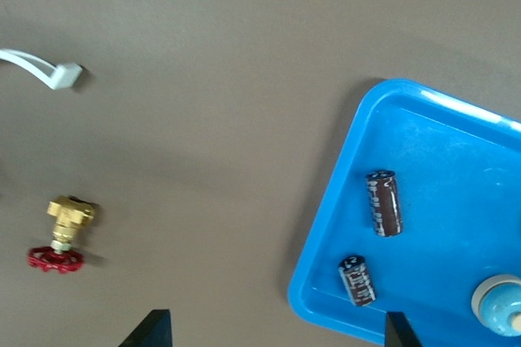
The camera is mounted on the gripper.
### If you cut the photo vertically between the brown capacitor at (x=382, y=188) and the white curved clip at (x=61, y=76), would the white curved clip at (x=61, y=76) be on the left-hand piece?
Yes

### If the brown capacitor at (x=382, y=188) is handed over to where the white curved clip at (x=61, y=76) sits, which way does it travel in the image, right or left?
Left

